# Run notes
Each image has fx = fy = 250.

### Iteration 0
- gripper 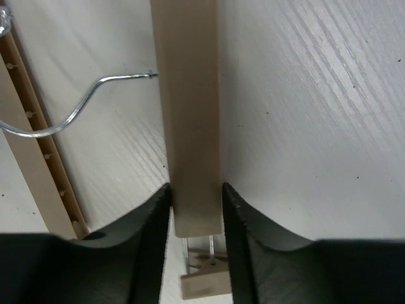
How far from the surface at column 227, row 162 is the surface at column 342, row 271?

~4.4 inches

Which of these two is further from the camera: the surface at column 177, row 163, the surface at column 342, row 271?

The surface at column 177, row 163

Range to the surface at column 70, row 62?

~5.5 inches

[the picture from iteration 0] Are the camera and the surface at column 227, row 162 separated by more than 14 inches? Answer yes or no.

No


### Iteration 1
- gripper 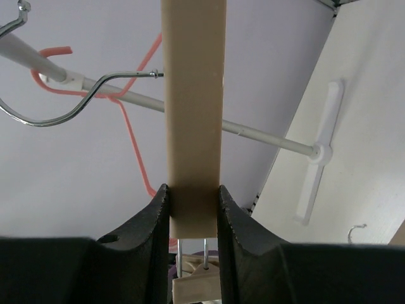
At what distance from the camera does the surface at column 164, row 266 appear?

~3.6 inches


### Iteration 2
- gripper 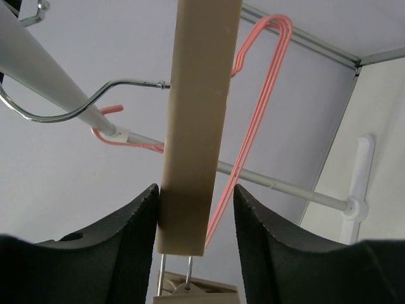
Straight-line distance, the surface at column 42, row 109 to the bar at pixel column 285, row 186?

~25.4 inches

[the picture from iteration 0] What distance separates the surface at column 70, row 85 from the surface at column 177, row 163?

~3.2 inches

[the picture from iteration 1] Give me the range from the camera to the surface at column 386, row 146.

~19.0 inches

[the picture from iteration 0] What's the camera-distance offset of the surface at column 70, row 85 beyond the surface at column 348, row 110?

~0.9 inches

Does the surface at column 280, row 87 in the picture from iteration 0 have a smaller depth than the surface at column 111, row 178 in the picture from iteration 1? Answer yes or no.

Yes

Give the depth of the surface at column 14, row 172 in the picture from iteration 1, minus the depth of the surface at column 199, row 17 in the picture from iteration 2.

22.6 inches

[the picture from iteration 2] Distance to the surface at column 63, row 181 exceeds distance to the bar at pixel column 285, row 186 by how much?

~6.4 inches

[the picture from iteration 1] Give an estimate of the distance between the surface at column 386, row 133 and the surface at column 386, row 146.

~1.1 inches

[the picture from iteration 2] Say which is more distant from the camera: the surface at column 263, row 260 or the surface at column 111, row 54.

The surface at column 111, row 54

